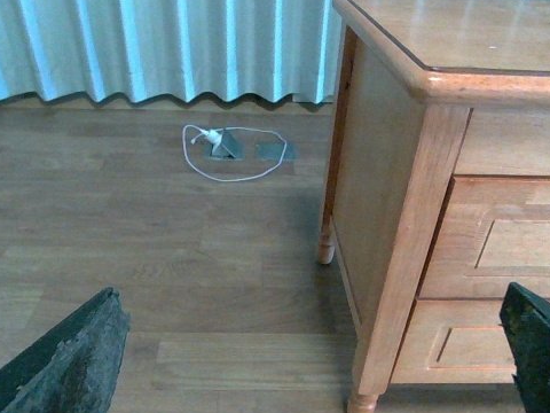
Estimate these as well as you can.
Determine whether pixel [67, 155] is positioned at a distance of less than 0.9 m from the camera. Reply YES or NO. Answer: NO.
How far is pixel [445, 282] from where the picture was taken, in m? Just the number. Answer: 0.473
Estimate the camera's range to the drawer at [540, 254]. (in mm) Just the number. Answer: 457
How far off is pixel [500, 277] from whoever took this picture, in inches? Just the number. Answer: 18.6
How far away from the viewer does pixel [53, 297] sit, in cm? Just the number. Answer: 83.5
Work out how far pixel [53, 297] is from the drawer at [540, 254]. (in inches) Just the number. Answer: 30.9
